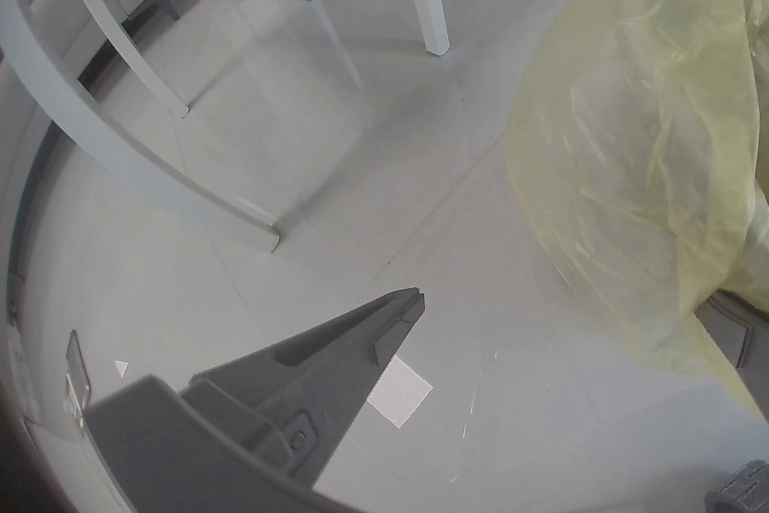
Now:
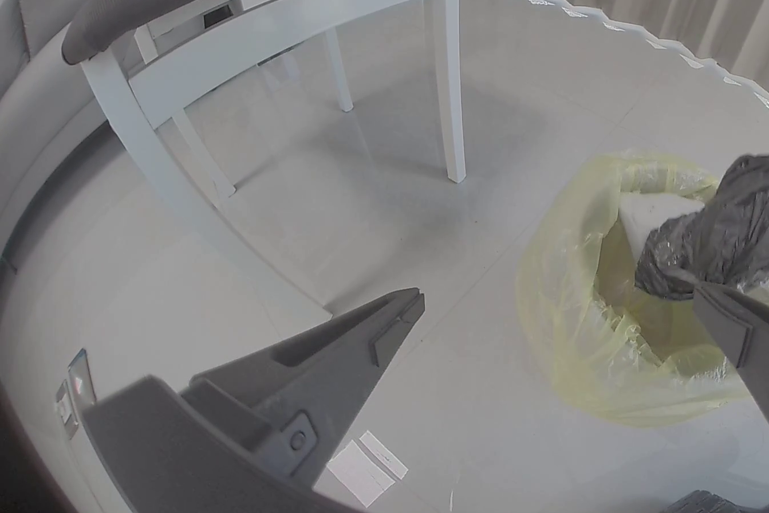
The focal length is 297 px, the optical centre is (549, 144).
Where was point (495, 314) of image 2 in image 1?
[490, 218]
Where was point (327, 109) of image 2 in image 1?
[290, 2]
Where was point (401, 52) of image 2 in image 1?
out of view
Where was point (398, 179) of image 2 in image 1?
[367, 59]
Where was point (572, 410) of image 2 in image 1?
[600, 349]
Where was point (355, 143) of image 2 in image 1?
[319, 29]
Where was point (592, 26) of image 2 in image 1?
out of view
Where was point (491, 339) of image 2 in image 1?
[485, 252]
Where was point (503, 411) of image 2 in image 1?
[504, 355]
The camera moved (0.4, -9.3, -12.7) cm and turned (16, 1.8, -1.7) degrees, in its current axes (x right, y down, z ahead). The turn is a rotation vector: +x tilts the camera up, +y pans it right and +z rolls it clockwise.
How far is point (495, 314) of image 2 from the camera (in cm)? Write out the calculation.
Same point in image 1: (490, 218)
Lens distortion: too large to triangulate
Depth by eye ~ 40.1 cm
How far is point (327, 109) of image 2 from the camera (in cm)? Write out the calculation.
Same point in image 1: (290, 2)
Lens distortion: too large to triangulate
Depth by eye ~ 65.6 cm
